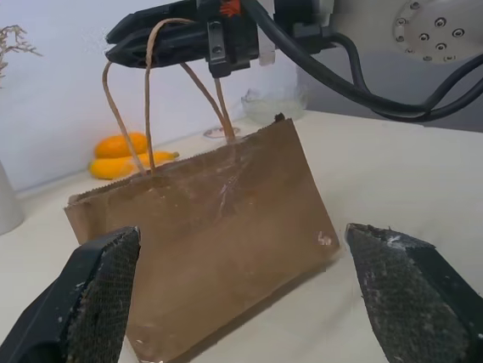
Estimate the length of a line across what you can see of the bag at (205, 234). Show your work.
Physical size: about 12.9 cm
Opposite edges: (177, 162), (237, 317)
Apparent size = sqrt((237 - 177)^2 + (317 - 162)^2) = 166 px
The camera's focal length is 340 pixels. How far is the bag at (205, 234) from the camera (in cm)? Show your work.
Distance = focal length * physical size / apparent size = 340 * 12.9 / 166 = 26.4 cm
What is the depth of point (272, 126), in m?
0.28
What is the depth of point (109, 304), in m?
0.08
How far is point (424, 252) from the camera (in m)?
0.07
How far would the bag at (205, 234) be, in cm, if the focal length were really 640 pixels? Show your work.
Distance = focal length * physical size / apparent size = 640 * 12.9 / 166 = 49.7 cm
